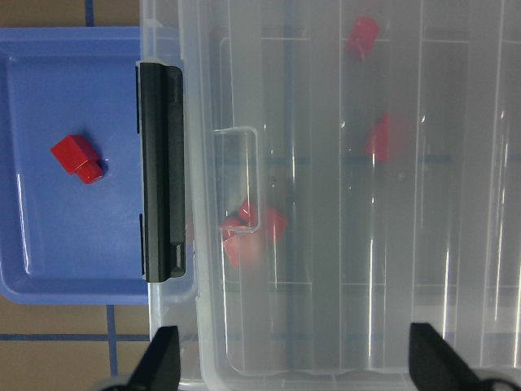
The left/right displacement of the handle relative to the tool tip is 9.4 centimeters to the left.
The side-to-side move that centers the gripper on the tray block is 23.1 centimeters to the left.
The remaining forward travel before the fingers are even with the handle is 14.9 centimeters.
